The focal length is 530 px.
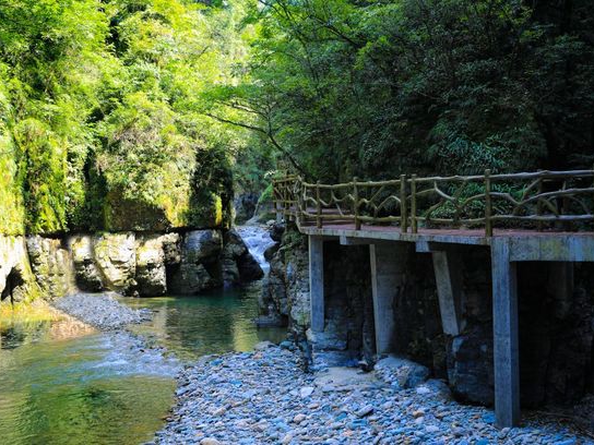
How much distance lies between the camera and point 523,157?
35.2 feet

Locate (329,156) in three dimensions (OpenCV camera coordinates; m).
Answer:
(0.98, -2.02, 16.27)

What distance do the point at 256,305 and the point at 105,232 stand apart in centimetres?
732

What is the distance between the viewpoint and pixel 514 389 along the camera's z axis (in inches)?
286

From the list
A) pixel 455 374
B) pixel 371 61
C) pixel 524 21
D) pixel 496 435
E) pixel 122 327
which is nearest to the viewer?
pixel 496 435

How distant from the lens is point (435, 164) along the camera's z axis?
1193 centimetres

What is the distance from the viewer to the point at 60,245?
21.9 m

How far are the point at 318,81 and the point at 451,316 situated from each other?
935cm

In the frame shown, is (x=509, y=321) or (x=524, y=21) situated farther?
(x=524, y=21)

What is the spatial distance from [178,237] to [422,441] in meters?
18.7

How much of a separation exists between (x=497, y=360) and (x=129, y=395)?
7.34m

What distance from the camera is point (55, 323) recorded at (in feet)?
56.0

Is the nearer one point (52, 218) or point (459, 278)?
point (459, 278)

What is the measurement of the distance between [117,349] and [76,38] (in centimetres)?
1276

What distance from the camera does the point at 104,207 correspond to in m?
22.8

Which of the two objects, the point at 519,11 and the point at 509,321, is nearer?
the point at 509,321

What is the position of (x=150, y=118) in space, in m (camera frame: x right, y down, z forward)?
(-6.63, -4.71, 23.76)

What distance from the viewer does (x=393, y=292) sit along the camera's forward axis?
10.8 m

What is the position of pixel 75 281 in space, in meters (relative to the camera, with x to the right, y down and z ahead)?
(-9.14, 2.46, 21.63)

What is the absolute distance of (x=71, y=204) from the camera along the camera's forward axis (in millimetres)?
22157

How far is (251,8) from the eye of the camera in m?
17.8

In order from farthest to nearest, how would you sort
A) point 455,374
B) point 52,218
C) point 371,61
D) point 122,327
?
point 52,218 → point 122,327 → point 371,61 → point 455,374

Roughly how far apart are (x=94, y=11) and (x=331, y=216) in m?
16.1
